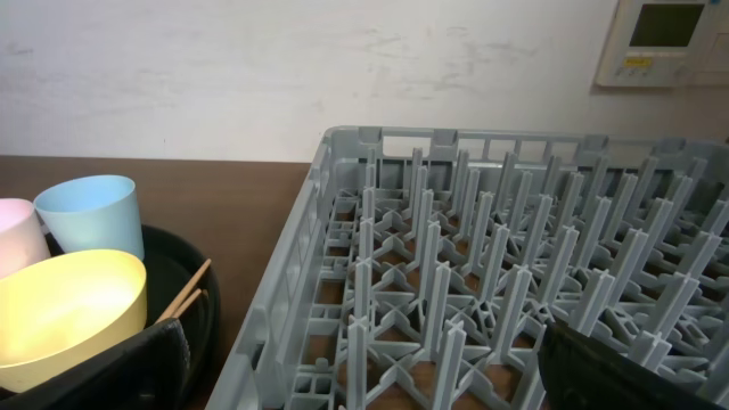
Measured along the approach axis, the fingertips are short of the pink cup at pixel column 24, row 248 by 18 cm.
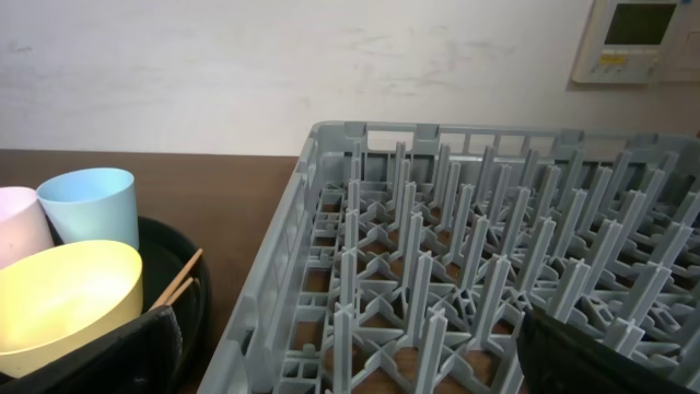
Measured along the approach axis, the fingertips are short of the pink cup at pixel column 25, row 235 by 19 cm.
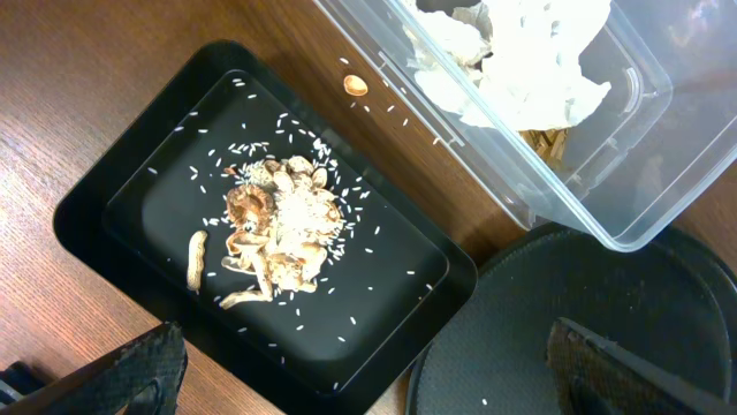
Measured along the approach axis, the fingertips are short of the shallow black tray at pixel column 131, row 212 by 19 cm.
